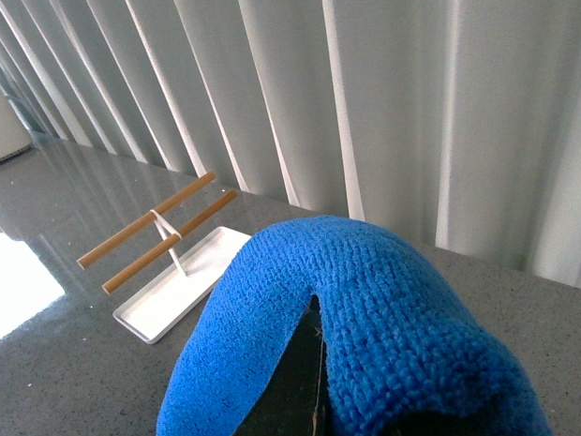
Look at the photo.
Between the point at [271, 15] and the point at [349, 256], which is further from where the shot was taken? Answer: point at [271, 15]
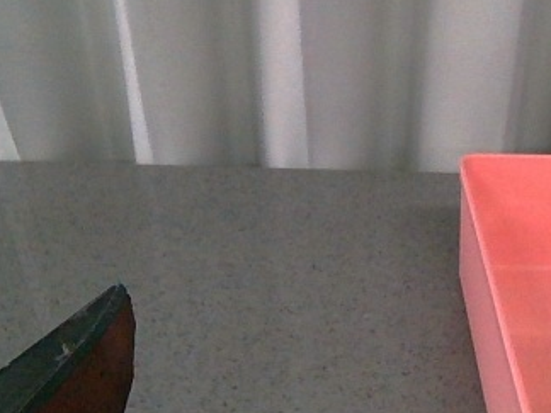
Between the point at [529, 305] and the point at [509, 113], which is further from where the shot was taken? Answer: point at [509, 113]
